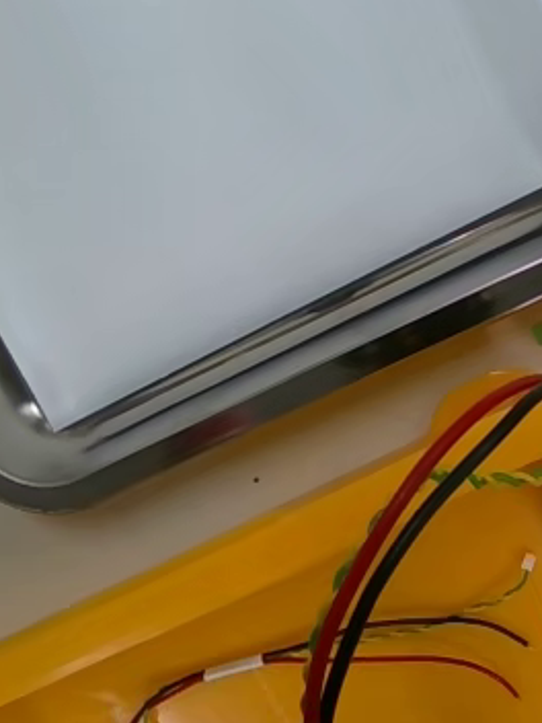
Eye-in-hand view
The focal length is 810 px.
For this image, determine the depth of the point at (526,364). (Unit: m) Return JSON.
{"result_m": 0.268}
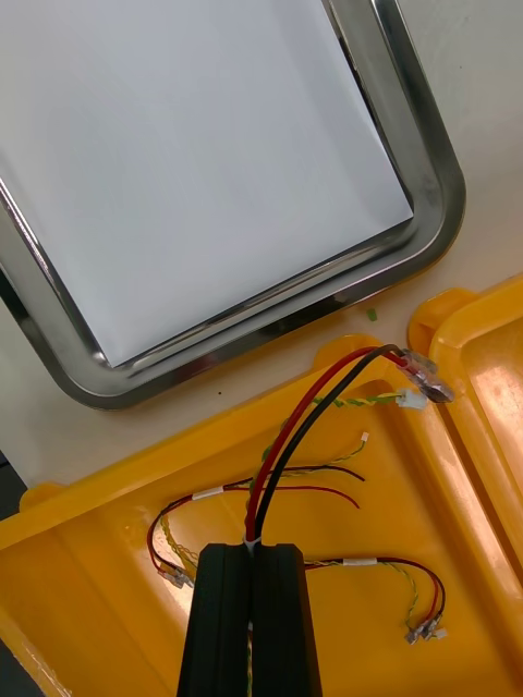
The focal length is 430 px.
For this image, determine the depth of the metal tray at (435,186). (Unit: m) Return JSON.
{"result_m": 0.218}
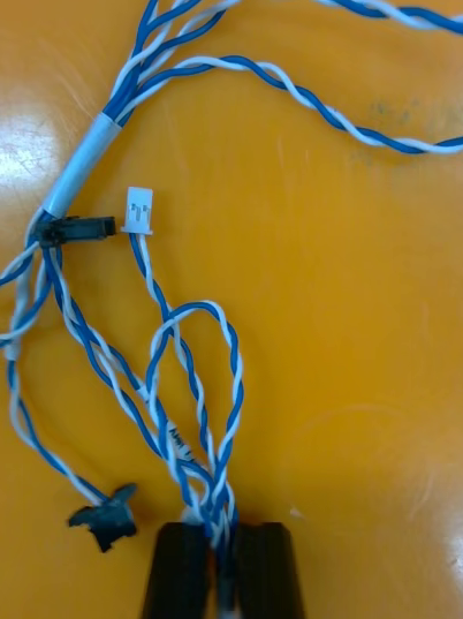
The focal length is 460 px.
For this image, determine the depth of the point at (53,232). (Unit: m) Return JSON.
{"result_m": 0.083}
